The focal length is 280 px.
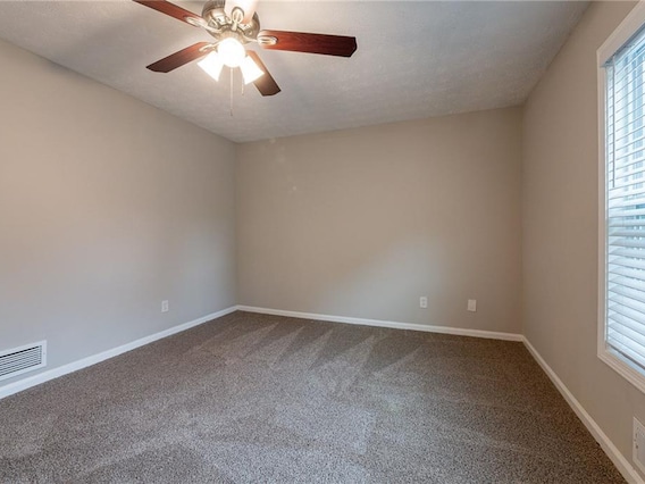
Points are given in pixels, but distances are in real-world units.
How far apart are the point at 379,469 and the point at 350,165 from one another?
3030 millimetres

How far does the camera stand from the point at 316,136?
3.72 m

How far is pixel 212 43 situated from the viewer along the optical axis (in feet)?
5.03

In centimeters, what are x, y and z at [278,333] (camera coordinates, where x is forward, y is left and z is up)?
(324, 51, -105)

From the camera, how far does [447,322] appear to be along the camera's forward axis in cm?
326

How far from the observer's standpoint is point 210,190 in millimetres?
3685

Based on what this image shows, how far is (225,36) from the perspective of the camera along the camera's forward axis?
4.93ft

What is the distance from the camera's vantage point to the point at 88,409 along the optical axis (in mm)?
1794

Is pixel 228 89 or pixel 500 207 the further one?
pixel 500 207

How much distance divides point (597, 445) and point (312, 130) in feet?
11.9

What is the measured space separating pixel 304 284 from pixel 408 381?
6.31 ft

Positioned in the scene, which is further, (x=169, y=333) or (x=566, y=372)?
(x=169, y=333)

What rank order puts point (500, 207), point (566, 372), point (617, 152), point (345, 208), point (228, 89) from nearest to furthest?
1. point (617, 152)
2. point (566, 372)
3. point (228, 89)
4. point (500, 207)
5. point (345, 208)

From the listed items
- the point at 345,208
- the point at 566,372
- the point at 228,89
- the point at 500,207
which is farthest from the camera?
the point at 345,208

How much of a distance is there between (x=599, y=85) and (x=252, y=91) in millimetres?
2444

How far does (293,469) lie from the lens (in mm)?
1361

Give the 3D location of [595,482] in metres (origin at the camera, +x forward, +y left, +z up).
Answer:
(1.32, -1.24, -1.09)

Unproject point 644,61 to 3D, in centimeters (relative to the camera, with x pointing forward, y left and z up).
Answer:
(133, -146, 82)

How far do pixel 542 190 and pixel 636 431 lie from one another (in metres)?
1.73

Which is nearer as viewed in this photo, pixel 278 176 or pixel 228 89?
pixel 228 89

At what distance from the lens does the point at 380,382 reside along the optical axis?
2.21 meters

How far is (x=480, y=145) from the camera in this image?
310cm

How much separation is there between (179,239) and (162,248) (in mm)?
241
